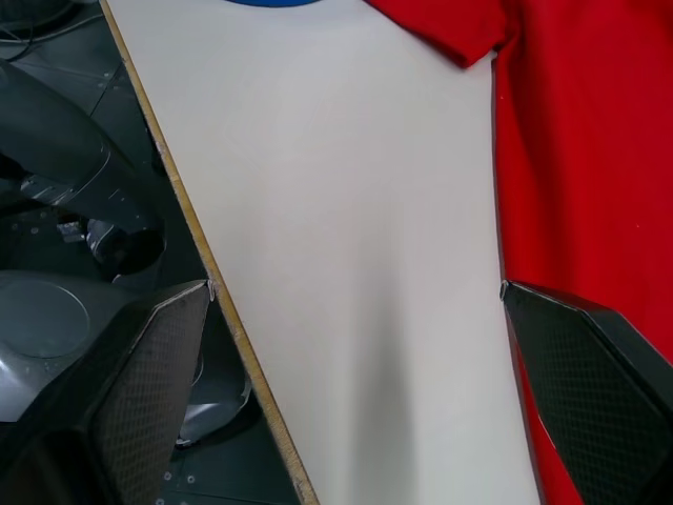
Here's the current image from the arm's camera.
> Which one is farther, camera-wise: point (x=309, y=224) or point (x=307, y=378)? Tell me briefly.
Farther: point (x=309, y=224)
> In this photo, does point (x=27, y=106) lie less than 80cm from the point the shot was taken from? Answer yes or no.
yes
> How far away from the viewer does point (x=75, y=182) sit, in cm? Tell me briefly.
The camera is 48.6cm from point (x=75, y=182).
> Guess how far point (x=346, y=204) is from the lens. I need it in cm. Tell me briefly.
I'd estimate 19.1cm.
